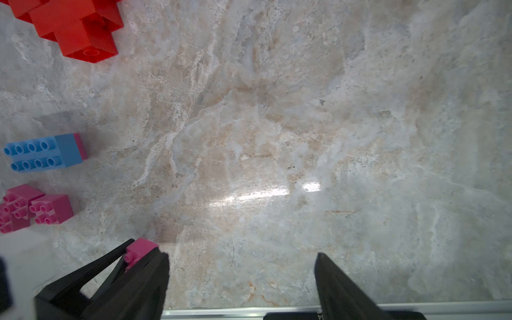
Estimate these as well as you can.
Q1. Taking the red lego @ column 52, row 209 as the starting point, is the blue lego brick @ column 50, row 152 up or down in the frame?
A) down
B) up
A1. B)

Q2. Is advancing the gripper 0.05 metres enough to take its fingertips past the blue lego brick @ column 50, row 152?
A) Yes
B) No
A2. B)

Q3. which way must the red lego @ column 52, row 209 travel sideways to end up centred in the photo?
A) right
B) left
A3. A)

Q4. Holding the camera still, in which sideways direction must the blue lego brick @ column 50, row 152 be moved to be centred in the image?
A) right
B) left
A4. A)

